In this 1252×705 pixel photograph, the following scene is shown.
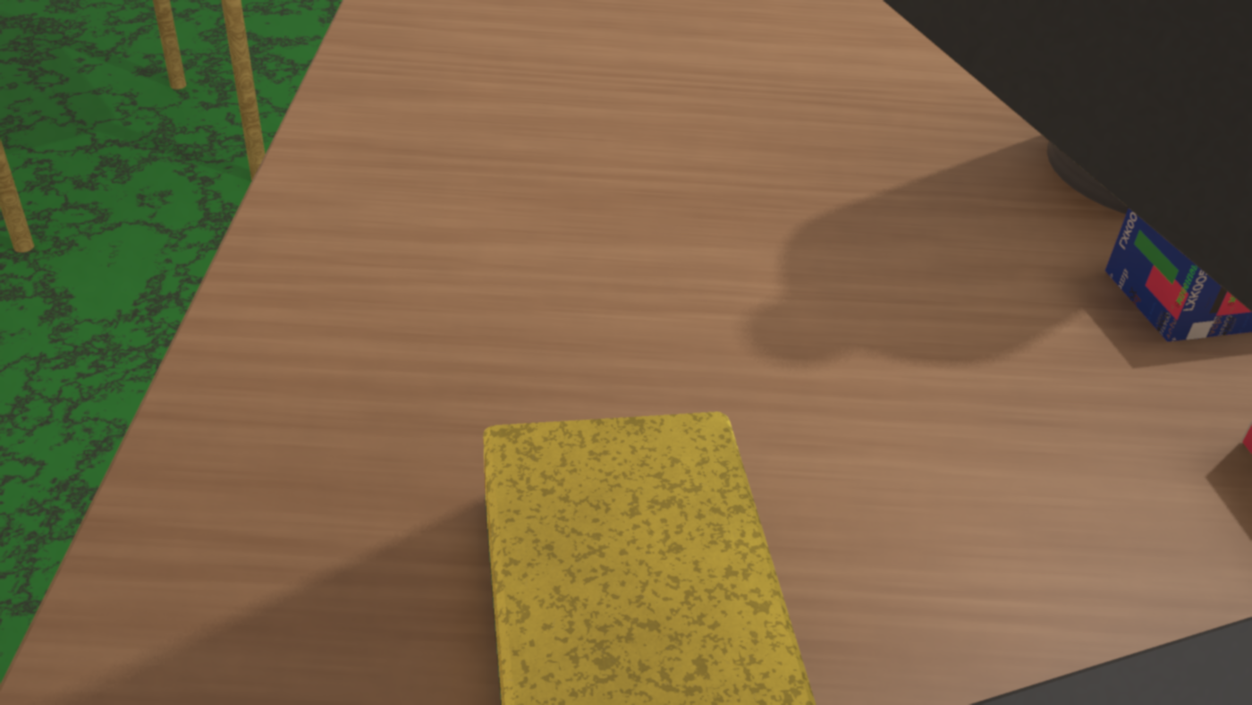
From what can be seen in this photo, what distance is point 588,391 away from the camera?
0.401m

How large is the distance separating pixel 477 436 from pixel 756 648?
0.426ft

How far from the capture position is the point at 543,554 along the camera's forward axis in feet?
1.003

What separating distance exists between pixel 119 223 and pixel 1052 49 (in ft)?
6.180

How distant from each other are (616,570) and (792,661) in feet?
0.160

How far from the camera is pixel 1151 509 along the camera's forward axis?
373 mm

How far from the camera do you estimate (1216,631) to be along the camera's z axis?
0.326 metres

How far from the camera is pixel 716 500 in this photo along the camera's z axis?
12.71 inches

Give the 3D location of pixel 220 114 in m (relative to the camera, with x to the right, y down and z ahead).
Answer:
(-0.734, -0.430, 2.201)

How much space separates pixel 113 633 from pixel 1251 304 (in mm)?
281

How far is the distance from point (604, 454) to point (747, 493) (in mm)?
40

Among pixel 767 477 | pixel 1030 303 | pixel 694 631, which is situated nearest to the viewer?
pixel 694 631

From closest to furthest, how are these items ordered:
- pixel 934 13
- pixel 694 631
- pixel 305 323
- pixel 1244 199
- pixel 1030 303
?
pixel 1244 199 < pixel 694 631 < pixel 934 13 < pixel 305 323 < pixel 1030 303

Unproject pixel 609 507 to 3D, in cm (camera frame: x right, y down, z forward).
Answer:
(-0.4, 4.1, 31.9)

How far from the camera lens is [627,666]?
0.923ft

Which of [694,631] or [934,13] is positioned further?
[934,13]

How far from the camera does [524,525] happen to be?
0.313 metres

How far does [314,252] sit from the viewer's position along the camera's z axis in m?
0.452

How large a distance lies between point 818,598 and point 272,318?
0.210 metres

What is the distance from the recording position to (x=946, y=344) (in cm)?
43.0

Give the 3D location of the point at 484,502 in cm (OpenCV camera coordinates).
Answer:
(-4.2, 4.4, 36.1)

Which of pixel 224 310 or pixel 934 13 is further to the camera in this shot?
pixel 224 310
